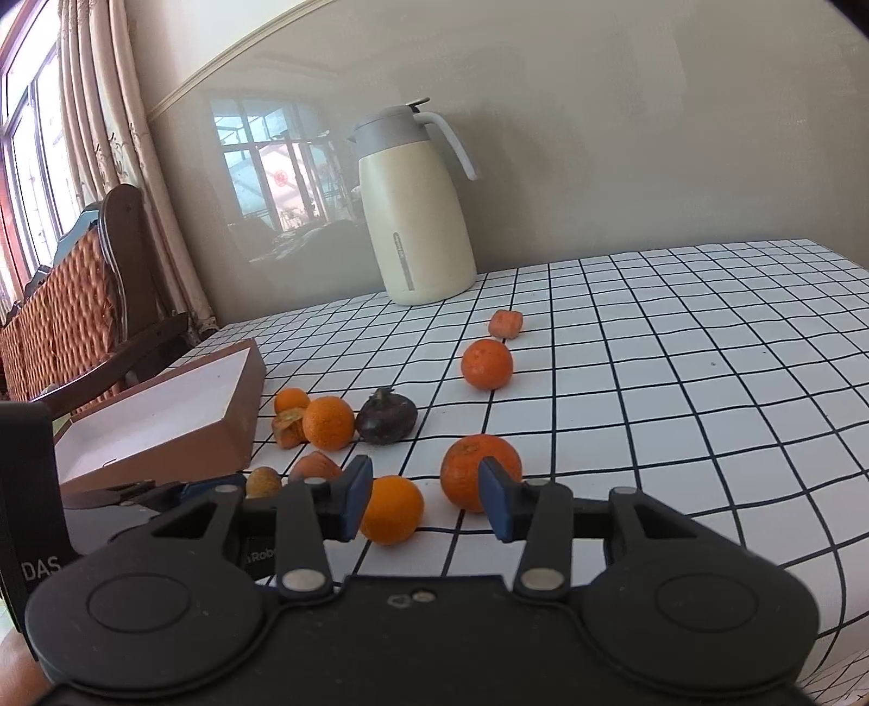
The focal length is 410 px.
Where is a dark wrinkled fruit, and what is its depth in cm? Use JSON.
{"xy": [387, 417], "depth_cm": 27.3}
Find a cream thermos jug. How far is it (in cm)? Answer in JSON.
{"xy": [411, 207], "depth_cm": 48.2}
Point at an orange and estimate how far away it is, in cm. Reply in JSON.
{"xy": [394, 513], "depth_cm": 18.6}
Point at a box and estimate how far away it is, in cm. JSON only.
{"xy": [128, 432], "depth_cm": 41.7}
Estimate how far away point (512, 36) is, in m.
0.436
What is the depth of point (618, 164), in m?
0.491
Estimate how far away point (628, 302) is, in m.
0.379
